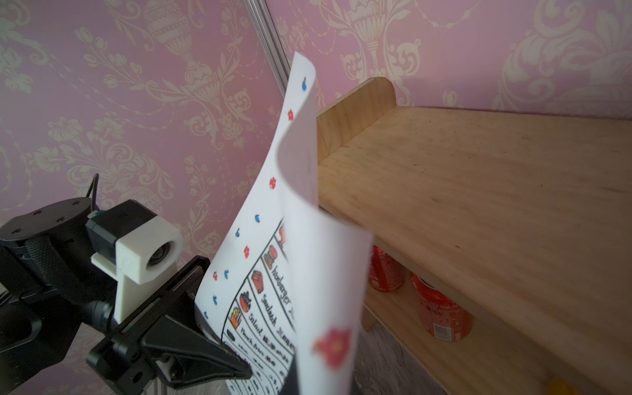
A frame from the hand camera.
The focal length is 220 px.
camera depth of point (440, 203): 18 cm.
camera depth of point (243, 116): 63 cm.
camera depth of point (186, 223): 63 cm.
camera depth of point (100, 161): 49 cm.
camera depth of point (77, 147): 46 cm.
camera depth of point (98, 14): 42 cm.
